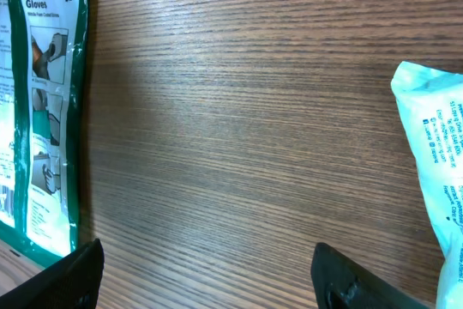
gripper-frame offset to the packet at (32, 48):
14.0 cm to the left, 5.6 cm up, 16.1 cm forward
